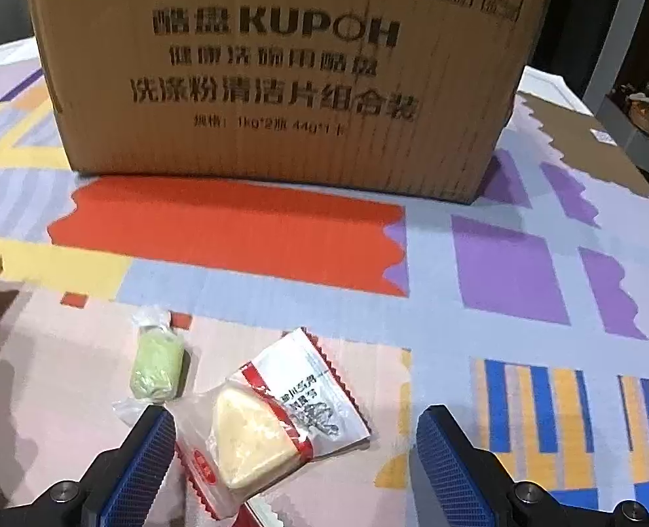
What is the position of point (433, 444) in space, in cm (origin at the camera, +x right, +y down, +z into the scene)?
(3.1, 5.0, 10.2)

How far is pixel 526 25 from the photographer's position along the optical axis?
137mm

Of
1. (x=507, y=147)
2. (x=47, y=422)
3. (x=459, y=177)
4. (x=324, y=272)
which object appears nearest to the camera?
(x=47, y=422)

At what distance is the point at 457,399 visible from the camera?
0.14 metres

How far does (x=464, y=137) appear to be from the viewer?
0.18m

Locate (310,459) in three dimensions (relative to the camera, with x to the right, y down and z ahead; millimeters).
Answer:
(-4, 64, 121)

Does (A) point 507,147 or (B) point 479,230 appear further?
(A) point 507,147

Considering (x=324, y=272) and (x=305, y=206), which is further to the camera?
(x=305, y=206)

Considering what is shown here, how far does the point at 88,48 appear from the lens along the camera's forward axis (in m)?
0.15

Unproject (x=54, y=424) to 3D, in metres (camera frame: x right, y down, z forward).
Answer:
(-0.099, 0.058, 0.116)

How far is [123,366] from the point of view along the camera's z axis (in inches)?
5.38

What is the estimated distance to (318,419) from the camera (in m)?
0.12

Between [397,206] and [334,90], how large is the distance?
73 mm

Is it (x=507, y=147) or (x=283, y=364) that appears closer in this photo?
(x=283, y=364)

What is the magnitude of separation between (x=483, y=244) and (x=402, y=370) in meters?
0.09

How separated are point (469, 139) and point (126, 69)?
168mm

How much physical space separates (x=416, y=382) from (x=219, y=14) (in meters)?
0.17

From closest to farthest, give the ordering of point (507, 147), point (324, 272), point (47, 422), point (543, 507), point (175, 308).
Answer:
point (543, 507), point (47, 422), point (175, 308), point (324, 272), point (507, 147)

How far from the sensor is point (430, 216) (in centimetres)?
21.2

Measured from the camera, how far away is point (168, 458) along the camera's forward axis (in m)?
0.10

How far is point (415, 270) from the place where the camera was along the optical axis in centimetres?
18.5

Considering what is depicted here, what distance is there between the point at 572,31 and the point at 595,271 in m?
3.10

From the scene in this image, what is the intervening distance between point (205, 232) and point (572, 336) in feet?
0.61
